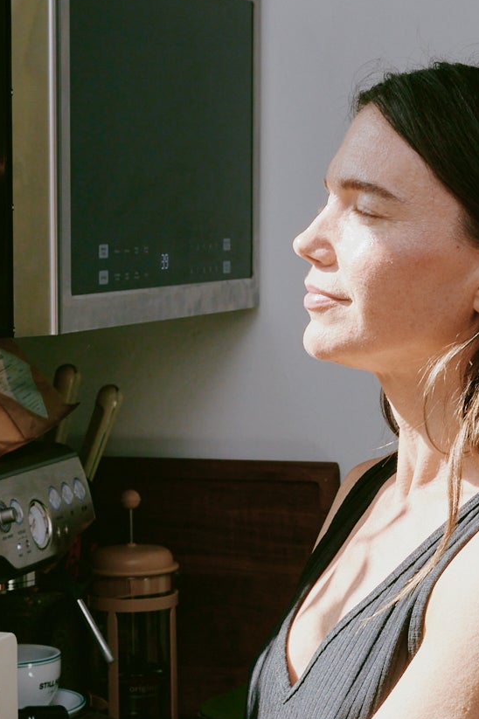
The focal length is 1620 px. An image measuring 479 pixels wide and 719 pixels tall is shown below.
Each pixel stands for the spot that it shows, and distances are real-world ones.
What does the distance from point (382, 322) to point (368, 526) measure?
0.77ft

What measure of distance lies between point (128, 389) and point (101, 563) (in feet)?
1.10

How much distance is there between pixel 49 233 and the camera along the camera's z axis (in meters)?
1.74

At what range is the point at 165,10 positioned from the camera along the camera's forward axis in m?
2.02

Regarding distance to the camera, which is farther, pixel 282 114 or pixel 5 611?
pixel 282 114

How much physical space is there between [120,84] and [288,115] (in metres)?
0.53

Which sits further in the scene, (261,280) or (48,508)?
(261,280)

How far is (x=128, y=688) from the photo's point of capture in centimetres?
227

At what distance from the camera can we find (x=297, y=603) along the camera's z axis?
4.63ft

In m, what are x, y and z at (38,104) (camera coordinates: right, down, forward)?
(-0.21, -0.27, 1.73)

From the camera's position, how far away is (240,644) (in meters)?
2.38

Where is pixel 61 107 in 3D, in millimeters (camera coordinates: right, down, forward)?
(-187, -265, 1744)

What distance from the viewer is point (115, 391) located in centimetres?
226

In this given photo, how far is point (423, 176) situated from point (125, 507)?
4.08 ft

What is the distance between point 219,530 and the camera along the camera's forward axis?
2.41 metres

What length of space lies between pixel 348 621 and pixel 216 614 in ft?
3.83

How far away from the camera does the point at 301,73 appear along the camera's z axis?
237cm

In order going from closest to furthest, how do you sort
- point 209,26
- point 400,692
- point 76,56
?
point 400,692 → point 76,56 → point 209,26

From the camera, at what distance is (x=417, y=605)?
1177 mm

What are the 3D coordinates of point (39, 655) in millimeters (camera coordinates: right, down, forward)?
(-238, 353, 1915)

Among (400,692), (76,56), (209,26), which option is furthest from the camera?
(209,26)

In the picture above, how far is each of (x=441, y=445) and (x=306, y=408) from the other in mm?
1086
